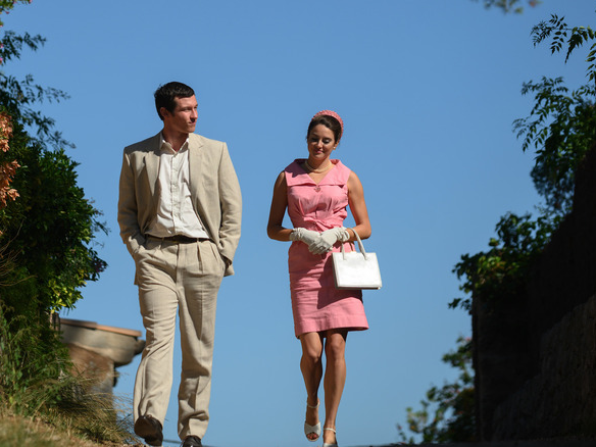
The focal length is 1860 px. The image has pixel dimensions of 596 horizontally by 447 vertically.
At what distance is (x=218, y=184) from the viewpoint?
13.3 m

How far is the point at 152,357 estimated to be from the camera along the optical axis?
12555mm

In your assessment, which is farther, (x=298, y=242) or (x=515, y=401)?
(x=515, y=401)

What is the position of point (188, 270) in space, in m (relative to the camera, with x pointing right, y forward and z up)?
(-0.76, 12.79, -0.33)

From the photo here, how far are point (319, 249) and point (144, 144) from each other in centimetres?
150

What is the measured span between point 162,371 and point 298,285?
189cm

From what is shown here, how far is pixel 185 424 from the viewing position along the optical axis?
12.9 m

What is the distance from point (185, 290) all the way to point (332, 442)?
157 centimetres

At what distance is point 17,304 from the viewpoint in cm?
1618

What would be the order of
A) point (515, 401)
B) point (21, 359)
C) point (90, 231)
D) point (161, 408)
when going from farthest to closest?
point (515, 401)
point (90, 231)
point (21, 359)
point (161, 408)

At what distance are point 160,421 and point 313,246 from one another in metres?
2.06

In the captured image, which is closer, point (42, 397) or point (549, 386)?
point (42, 397)

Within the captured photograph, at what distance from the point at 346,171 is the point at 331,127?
419 millimetres

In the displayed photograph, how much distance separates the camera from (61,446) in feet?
36.0

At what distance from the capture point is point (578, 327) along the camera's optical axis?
19463mm

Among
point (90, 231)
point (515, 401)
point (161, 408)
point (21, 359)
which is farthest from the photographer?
point (515, 401)

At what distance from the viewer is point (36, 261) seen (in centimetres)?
1797

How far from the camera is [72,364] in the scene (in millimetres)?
16544

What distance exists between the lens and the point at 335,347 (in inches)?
539

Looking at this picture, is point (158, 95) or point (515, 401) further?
point (515, 401)

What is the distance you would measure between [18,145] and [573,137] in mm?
7501

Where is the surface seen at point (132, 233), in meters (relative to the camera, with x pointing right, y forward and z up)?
(-1.17, 13.07, -0.07)

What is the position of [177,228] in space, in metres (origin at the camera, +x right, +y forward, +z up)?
(-0.83, 12.79, -0.03)
